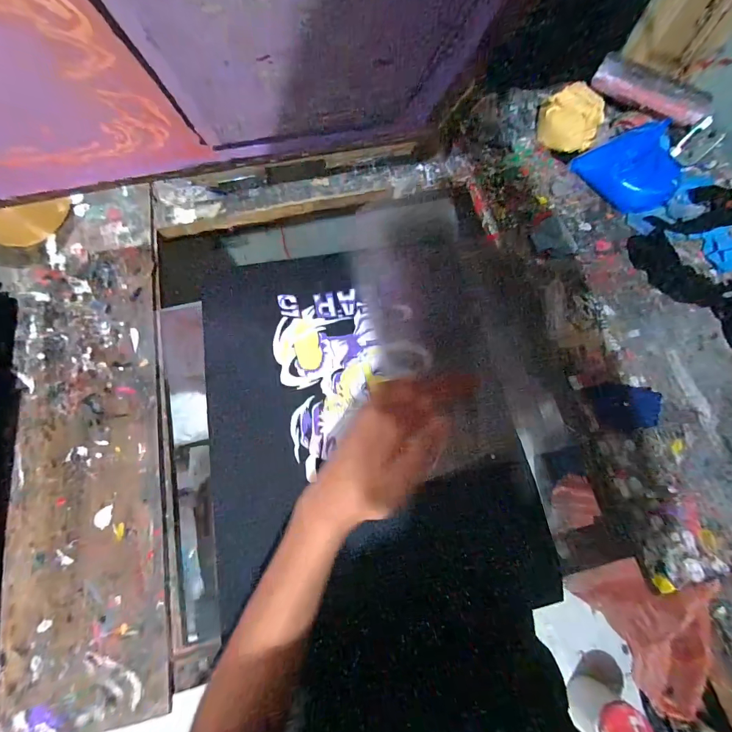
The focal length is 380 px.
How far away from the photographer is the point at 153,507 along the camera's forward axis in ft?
1.383

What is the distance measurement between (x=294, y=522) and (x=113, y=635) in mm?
250

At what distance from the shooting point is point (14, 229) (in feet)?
1.664

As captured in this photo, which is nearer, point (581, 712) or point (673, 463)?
point (673, 463)

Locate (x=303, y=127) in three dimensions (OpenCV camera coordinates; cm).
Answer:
(-8.2, -31.4, 49.6)

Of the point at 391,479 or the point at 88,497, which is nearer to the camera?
the point at 391,479

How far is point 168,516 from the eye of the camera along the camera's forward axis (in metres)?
0.420

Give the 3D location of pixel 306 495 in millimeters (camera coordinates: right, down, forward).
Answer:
(-50, 109, 316)

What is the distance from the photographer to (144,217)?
541 millimetres

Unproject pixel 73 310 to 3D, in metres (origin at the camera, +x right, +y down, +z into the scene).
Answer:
(-0.383, -0.072, 0.493)

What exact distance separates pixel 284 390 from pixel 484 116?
0.510 metres

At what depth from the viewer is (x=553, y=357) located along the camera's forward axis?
488 millimetres

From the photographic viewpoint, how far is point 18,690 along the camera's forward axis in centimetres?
36.2

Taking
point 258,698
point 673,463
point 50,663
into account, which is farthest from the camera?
point 673,463

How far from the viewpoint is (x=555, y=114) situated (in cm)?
56.1

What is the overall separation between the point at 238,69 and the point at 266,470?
0.372 meters

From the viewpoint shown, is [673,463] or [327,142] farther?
[327,142]

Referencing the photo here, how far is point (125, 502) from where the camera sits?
0.423m

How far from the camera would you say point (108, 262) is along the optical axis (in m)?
0.516

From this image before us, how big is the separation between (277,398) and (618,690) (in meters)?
0.996

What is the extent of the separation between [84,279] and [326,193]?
356mm

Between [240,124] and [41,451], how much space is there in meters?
0.420

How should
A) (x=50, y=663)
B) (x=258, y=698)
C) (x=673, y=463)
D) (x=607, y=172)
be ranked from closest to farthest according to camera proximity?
(x=258, y=698) → (x=50, y=663) → (x=673, y=463) → (x=607, y=172)
